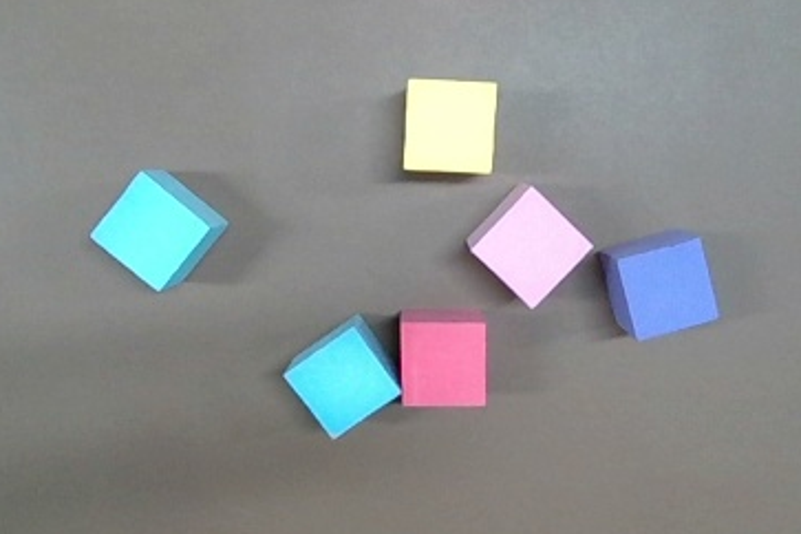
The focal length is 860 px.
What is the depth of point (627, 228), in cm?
63.6
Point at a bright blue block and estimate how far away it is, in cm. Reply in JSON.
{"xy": [660, 274], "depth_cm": 57.9}
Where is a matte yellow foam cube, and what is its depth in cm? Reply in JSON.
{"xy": [449, 140], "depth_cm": 56.8}
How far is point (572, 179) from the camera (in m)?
0.632
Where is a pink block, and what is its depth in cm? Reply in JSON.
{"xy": [528, 241], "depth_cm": 57.7}
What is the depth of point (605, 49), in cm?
61.6
